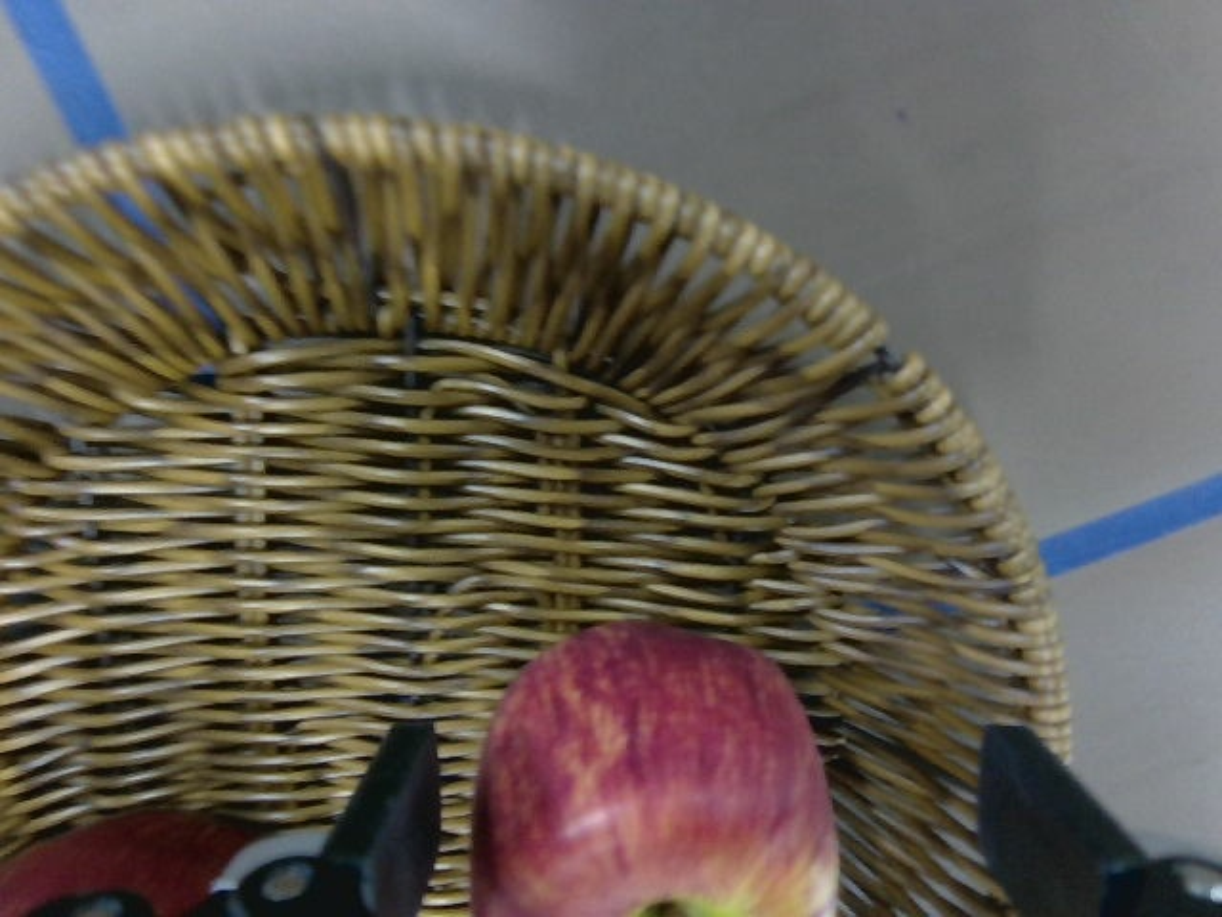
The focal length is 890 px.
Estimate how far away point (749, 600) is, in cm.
20.9
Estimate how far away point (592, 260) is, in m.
0.161
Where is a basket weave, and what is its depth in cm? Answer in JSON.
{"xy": [384, 402], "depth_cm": 18.9}
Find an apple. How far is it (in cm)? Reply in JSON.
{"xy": [652, 784], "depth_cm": 14.8}
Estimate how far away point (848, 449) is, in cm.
18.2
